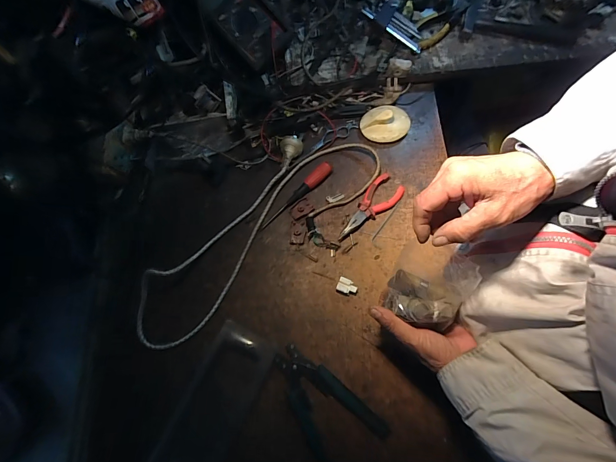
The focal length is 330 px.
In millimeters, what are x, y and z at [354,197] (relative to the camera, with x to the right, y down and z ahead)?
(79, -58, 564)

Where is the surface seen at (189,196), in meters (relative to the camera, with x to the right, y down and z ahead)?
(-0.207, -0.061, 0.570)

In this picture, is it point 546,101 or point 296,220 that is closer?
point 296,220

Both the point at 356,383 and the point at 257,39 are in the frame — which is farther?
the point at 257,39

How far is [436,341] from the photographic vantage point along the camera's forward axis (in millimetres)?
381

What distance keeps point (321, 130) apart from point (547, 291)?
435 mm

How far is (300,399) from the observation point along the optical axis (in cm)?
46.8

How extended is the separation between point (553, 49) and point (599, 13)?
13.0 cm

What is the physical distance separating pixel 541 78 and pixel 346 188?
2.700ft

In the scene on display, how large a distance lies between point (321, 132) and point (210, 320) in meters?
0.381

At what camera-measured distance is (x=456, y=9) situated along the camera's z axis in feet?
2.042

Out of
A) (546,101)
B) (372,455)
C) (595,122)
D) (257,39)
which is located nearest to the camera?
(595,122)

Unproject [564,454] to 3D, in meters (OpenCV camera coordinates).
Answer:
(0.221, 0.193, 0.282)

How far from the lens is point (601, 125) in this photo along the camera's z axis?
29.7 centimetres

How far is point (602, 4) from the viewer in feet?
2.067

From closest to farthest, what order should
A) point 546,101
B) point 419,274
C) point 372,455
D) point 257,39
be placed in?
point 372,455 → point 419,274 → point 257,39 → point 546,101

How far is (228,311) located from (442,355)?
30.6cm

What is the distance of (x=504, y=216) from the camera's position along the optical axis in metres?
0.291

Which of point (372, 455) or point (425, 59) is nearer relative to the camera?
point (372, 455)

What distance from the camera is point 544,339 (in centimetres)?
31.7

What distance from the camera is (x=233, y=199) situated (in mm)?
570

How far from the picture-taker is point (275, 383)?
46.8 cm

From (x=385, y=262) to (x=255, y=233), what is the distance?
22.0 cm
